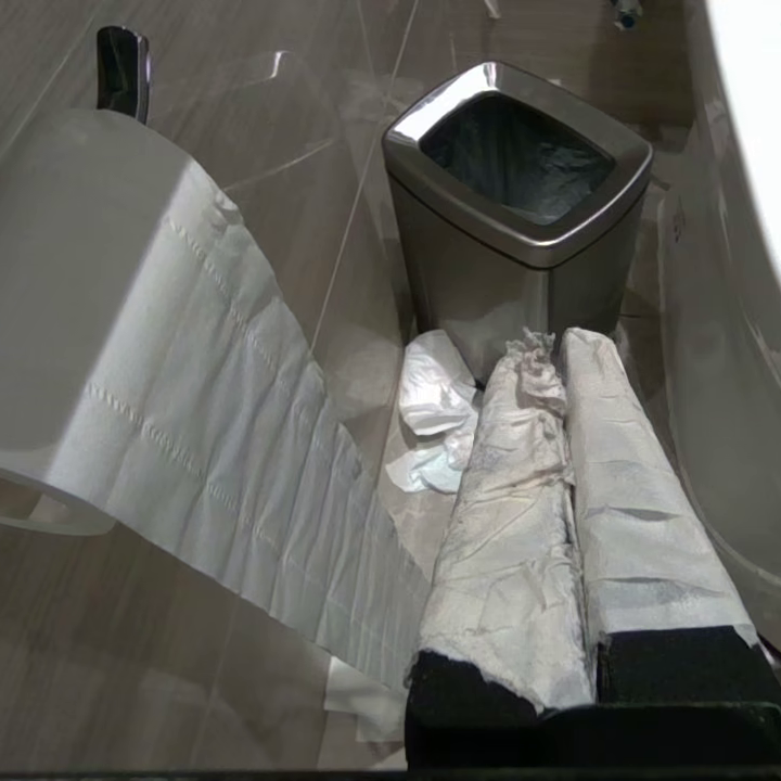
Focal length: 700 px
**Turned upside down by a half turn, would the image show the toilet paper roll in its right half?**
Yes.

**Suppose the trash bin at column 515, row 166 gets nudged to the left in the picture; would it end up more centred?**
Yes.

